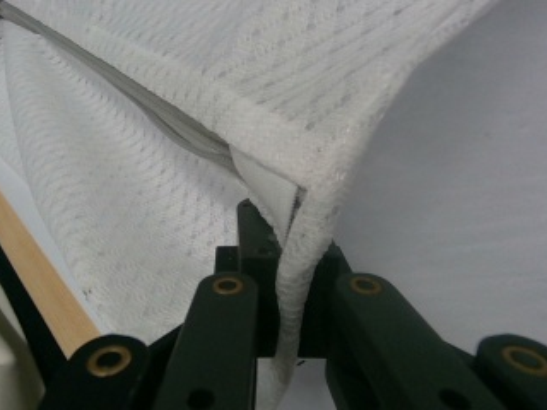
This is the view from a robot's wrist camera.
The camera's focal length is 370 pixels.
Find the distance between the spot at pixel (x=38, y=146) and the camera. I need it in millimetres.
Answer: 184 mm
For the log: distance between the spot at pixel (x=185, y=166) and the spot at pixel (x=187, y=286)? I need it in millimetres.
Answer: 47 mm
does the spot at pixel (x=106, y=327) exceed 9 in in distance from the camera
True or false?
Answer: false
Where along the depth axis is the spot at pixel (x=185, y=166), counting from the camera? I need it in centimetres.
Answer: 13.9 cm
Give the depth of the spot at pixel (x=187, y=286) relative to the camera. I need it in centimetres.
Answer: 11.7 cm
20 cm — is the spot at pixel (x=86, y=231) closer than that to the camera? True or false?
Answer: true
